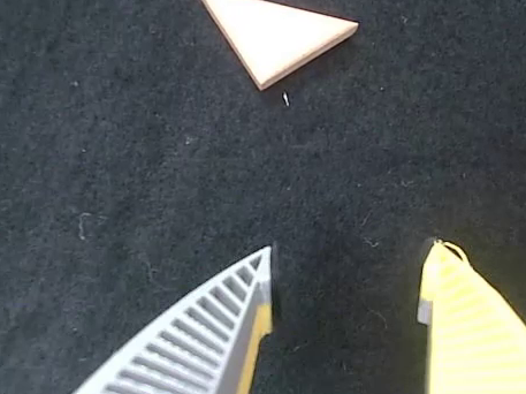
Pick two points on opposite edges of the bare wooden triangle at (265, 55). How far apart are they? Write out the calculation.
Real size ≈ 2.6 cm
Opposite edges: (258, 87), (277, 3)
Size in the image = √((277 - 258)² + (87 - 3)²) = 86 px
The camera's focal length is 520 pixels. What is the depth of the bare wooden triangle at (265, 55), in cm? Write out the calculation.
Depth = focal length × real size / size in the image = 520 × 2.6 / 86 = 15.7 cm
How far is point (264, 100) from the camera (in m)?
0.161
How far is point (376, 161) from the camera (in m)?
0.161
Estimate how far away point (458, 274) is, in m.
0.120
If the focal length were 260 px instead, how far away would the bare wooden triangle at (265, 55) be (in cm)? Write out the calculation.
Depth = focal length × real size / size in the image = 260 × 2.6 / 86 = 7.9 cm
